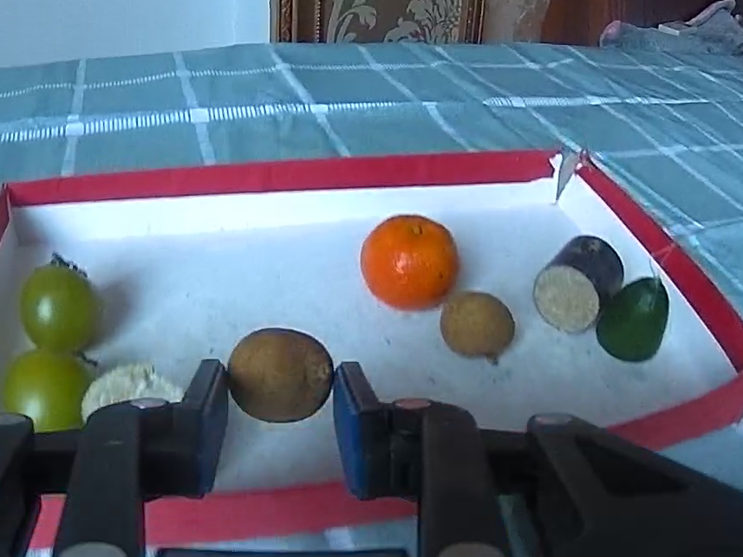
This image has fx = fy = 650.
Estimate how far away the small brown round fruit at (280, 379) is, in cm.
15.4
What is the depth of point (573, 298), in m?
0.26
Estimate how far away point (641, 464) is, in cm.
7.6
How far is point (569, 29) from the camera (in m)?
1.11
